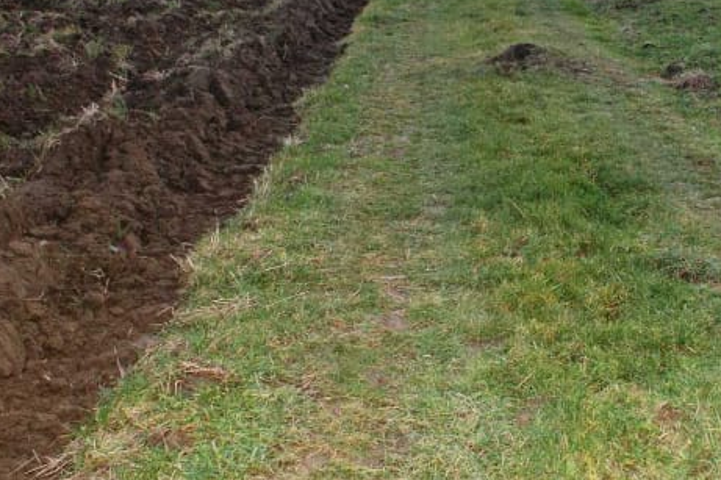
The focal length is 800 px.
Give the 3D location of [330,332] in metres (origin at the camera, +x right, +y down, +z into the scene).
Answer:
(-0.15, 0.49, 4.53)

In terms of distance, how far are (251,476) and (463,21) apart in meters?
12.3

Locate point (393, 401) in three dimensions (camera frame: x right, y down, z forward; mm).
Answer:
(167, 752, 3905)

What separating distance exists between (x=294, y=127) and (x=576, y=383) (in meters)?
5.40

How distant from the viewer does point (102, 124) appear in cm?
734

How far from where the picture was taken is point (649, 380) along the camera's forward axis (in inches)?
151

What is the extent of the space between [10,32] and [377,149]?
657 centimetres

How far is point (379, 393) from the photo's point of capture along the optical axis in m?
3.97

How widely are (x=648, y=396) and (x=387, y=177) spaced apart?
366 cm

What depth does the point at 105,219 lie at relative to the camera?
18.6 ft

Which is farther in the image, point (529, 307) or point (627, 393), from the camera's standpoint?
point (529, 307)

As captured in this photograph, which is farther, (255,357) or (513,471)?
(255,357)

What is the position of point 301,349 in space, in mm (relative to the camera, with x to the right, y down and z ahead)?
(-293, 562, 4376)

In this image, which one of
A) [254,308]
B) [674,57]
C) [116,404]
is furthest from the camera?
[674,57]

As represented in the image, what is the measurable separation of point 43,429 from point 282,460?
1.09 metres

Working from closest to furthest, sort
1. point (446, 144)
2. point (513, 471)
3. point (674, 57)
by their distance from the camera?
point (513, 471) < point (446, 144) < point (674, 57)

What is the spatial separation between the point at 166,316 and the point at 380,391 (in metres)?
1.49

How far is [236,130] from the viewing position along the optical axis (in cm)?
838

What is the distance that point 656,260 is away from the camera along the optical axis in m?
5.03

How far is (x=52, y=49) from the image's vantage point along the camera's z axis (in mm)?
10390

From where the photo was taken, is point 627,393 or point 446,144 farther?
point 446,144

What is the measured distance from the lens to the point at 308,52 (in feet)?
40.5

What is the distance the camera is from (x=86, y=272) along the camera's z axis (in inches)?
201
